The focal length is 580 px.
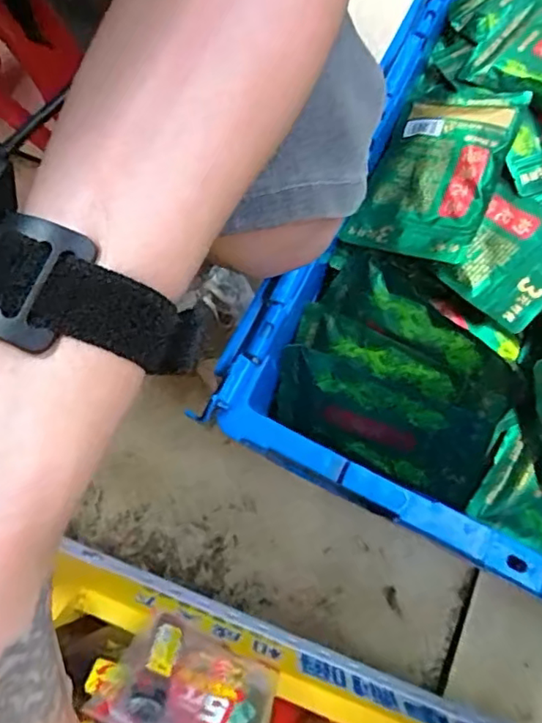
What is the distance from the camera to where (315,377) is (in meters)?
0.45

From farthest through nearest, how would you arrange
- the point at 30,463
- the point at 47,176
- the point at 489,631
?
the point at 489,631
the point at 47,176
the point at 30,463

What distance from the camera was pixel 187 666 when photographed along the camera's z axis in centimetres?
37.1

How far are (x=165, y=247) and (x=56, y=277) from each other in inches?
1.24

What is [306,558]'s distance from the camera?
0.73m

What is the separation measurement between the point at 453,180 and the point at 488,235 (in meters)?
0.05

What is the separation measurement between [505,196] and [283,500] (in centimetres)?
45.3

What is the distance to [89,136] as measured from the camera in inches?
6.54

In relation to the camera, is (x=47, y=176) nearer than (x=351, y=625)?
Yes

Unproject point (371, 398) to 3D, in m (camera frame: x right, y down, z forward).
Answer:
(0.072, 0.024, 0.427)

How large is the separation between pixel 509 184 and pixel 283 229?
9.78 inches

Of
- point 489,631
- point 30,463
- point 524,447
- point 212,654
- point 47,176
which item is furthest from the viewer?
point 489,631

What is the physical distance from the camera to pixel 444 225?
0.41 metres

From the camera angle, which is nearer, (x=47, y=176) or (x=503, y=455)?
(x=47, y=176)

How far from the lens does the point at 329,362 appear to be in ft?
1.42

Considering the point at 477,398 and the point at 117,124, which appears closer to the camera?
the point at 117,124

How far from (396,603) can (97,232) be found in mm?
662

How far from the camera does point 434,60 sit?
0.48 meters

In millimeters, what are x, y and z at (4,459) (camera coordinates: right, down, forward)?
(-68, 24, 150)

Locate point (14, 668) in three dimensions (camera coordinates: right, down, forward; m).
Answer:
(-0.064, 0.075, 0.155)

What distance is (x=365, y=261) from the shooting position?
448mm

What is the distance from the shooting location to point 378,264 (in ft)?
1.47
